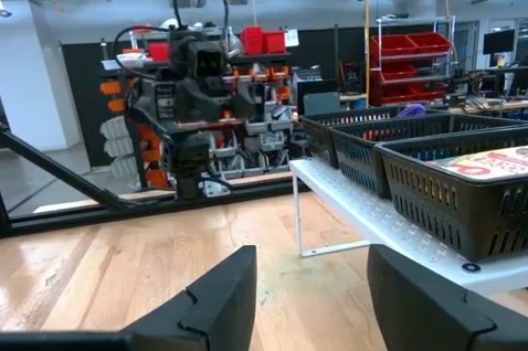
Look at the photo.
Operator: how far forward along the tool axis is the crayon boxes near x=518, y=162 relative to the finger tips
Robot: About 120 millimetres
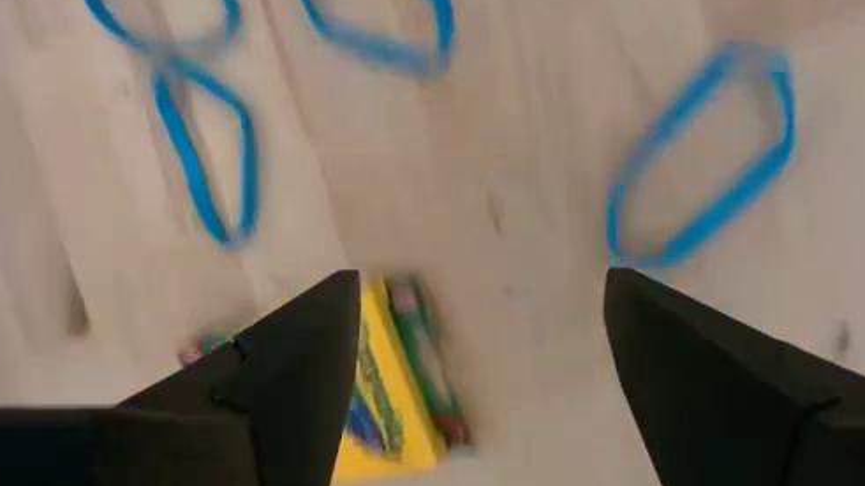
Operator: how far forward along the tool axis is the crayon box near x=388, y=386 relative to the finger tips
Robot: About 77 millimetres
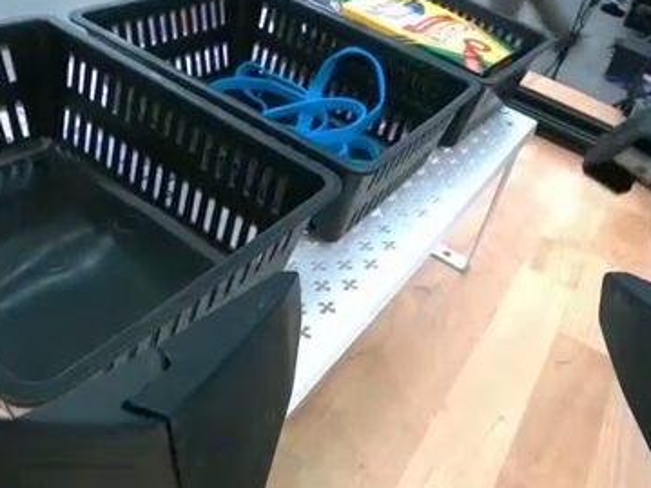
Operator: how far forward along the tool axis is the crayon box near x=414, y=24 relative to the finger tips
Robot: About 270 millimetres
